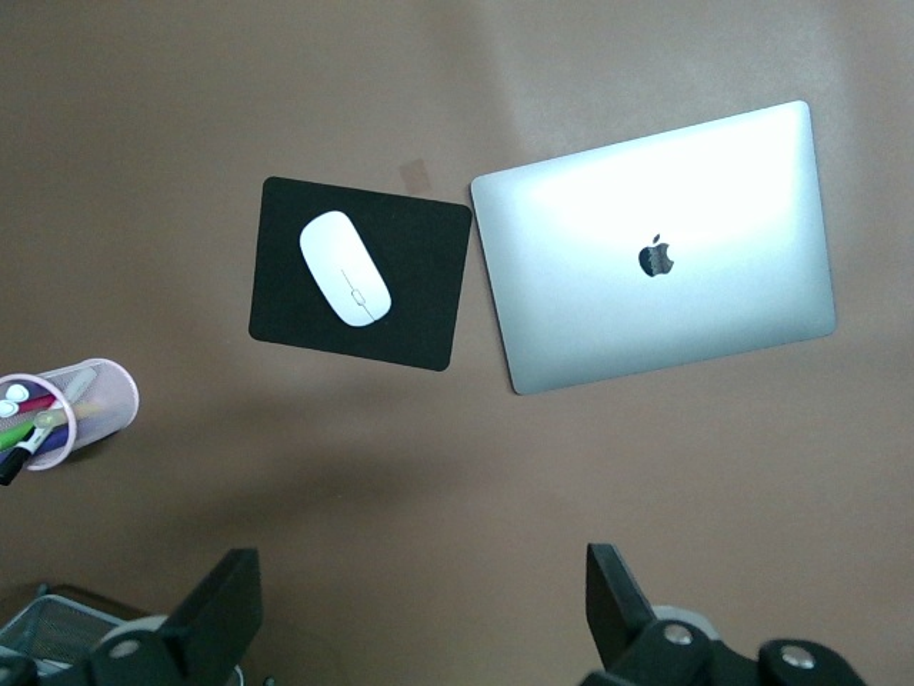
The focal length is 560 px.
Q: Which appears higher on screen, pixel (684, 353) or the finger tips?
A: pixel (684, 353)
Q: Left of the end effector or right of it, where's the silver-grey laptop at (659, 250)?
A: right
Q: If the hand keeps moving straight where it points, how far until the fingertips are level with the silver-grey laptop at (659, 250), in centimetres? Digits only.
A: 35.4
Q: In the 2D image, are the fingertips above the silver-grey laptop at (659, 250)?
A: no
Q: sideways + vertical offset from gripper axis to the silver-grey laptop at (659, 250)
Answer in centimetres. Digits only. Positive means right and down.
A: 19.1, -12.2
